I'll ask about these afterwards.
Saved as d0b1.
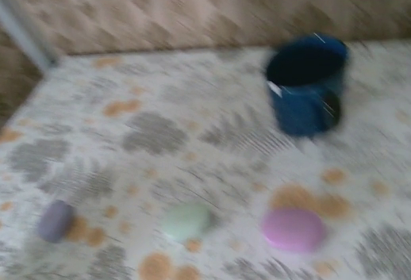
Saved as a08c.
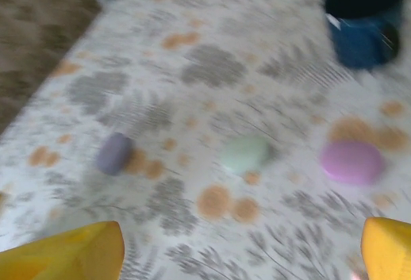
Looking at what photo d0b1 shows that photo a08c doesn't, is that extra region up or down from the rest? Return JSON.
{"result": "up"}

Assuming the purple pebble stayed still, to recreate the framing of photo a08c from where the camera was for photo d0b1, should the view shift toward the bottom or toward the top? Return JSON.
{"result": "toward the bottom"}

